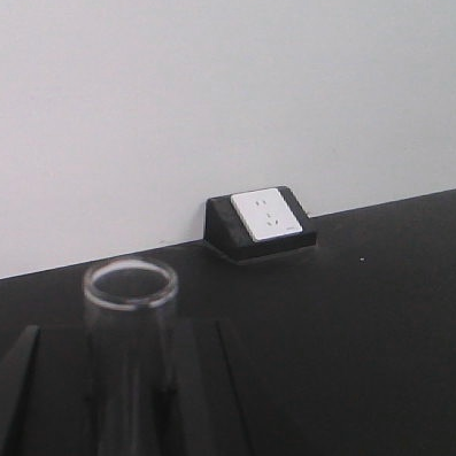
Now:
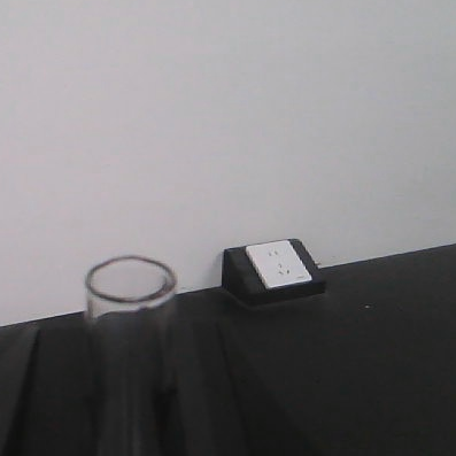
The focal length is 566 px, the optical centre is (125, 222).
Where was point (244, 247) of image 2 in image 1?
[229, 196]
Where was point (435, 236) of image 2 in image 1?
[431, 181]
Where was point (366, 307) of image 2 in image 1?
[362, 259]
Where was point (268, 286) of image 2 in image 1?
[255, 239]
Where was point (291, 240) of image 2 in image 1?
[279, 188]
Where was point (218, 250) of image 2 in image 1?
[201, 200]
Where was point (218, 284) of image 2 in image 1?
[201, 236]
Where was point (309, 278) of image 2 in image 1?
[299, 229]
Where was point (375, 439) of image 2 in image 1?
[380, 410]
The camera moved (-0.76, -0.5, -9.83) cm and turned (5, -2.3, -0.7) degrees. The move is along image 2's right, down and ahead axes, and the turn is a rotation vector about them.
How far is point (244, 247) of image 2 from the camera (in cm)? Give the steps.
In image 1: (229, 196)
Lens distortion: small
With the camera's turn undone = (229, 196) rotated by (-5, 2.3, 0.7) degrees = (253, 247)
Shift in x = 253 - 244 = 9 px, too small to triangulate
Estimated depth ≈ 95.8 cm
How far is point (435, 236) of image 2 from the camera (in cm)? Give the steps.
In image 1: (431, 181)
Lens distortion: small
With the camera's turn undone = (431, 181) rotated by (-5, 2.3, 0.7) degrees = (460, 234)
Shift in x = 460 - 435 = 25 px
Pixels from centre = 460 - 125 = 335 px
Depth = (focal length × move right - pixels from centre × move ahead) / shift = (566 × (-0.76) - 335 × (-9.83)) / 25 = (-430.16 - (-3293.05)) / 25 = 2862.89 / 25 = 114.5 cm
